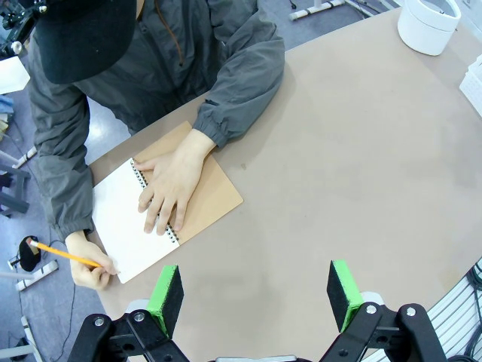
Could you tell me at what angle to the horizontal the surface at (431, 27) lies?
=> Approximately 89 deg
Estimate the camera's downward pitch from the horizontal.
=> Approximately 71 deg
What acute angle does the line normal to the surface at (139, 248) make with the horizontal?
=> Approximately 90 deg
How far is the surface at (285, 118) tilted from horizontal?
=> Approximately 0 deg
